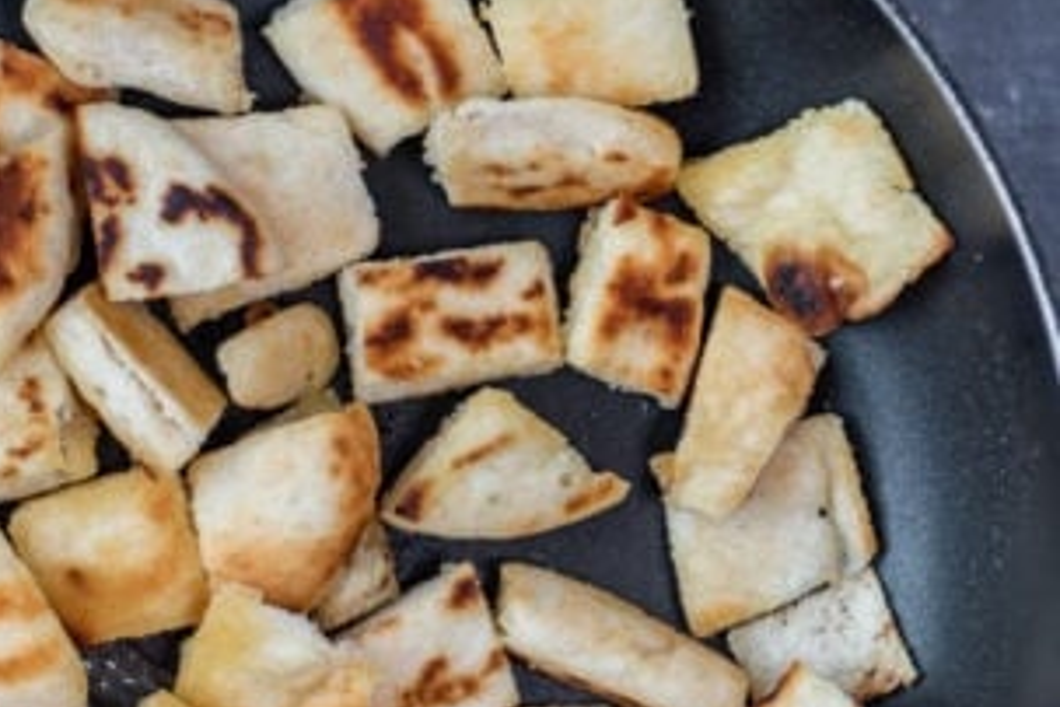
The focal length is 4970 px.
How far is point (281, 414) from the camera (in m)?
0.798
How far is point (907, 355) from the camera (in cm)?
81.6
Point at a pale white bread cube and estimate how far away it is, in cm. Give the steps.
Position in the image: (820, 215)
Endpoints: (694, 159), (932, 264)
Span in the image = √((932 − 694)² + (264 − 159)²) = 260 px
Real span ≈ 4.2 cm
Depth = focal length × real span / span in the image = 4970 × 4.2 / 260 = 80.3 cm
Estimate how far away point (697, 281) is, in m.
0.793
